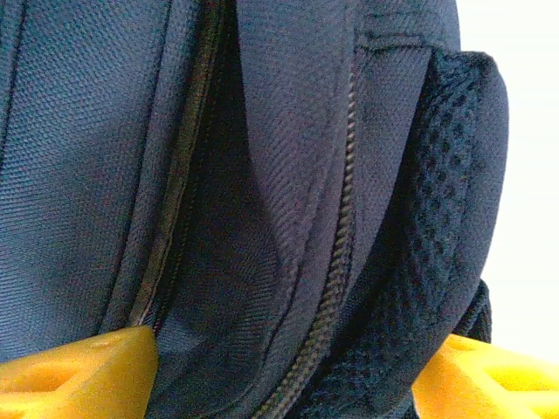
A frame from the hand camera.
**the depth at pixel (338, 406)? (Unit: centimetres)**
around 8 cm

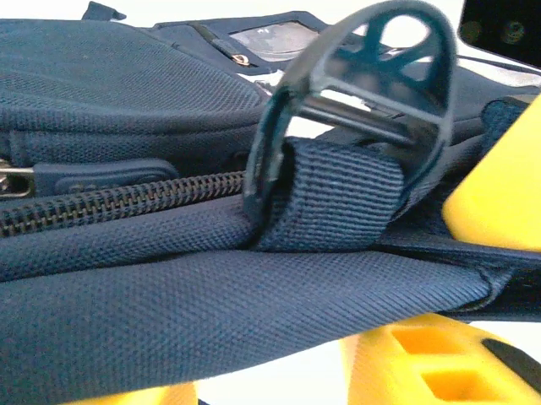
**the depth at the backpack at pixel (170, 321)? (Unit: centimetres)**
around 6 cm

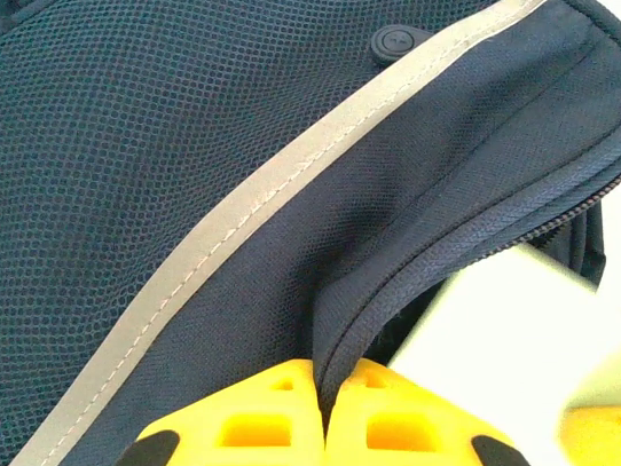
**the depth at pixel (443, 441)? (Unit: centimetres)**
around 6 cm

